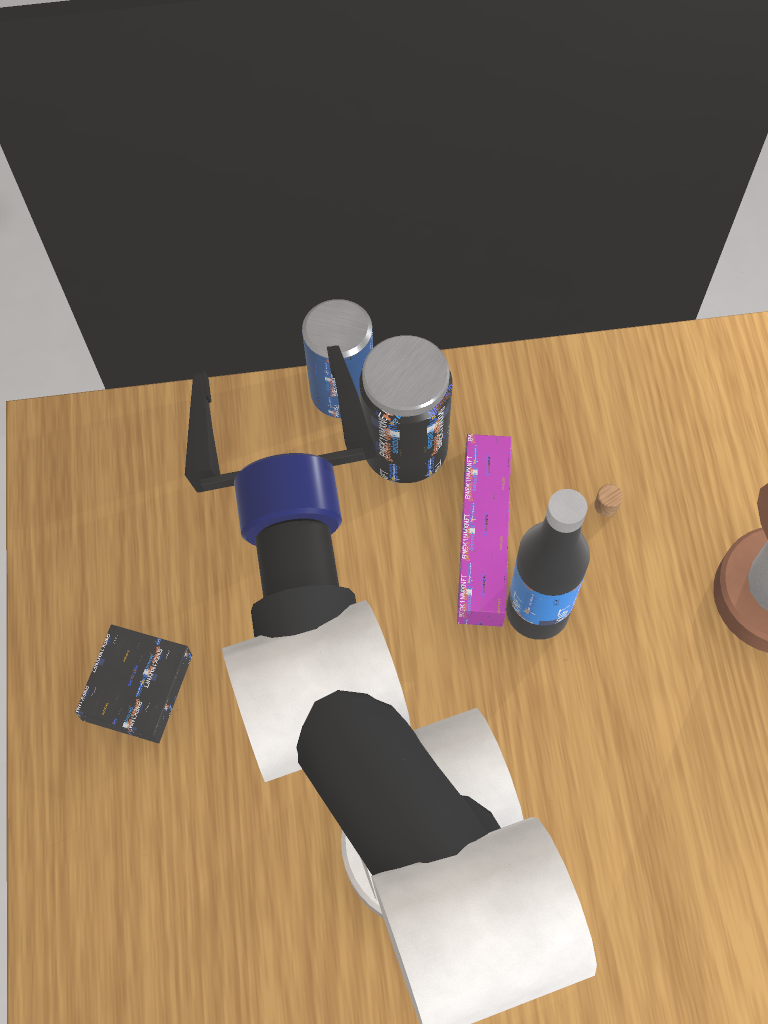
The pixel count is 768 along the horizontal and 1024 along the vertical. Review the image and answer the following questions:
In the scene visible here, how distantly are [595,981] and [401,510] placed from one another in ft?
1.513

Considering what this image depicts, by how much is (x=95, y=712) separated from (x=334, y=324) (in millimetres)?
416

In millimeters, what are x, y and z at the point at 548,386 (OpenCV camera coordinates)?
(169, -129, 1265)

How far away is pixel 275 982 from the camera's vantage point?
3.375ft

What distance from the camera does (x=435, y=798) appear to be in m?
0.822

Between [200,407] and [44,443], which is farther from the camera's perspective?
[44,443]

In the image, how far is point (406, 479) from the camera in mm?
1207

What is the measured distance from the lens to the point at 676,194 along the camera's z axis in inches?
65.92

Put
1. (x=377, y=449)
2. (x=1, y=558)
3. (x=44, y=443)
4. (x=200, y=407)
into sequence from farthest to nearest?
(x=1, y=558) > (x=44, y=443) > (x=377, y=449) > (x=200, y=407)

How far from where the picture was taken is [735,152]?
5.283 ft

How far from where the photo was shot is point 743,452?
1230 millimetres

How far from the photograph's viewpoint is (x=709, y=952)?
1.034 meters

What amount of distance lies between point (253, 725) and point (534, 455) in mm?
481

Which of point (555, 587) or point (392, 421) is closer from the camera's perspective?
point (555, 587)

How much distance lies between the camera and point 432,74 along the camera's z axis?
141.5cm

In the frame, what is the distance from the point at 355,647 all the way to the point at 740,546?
444 mm

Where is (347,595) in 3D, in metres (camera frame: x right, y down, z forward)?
(-0.028, 0.063, 0.935)
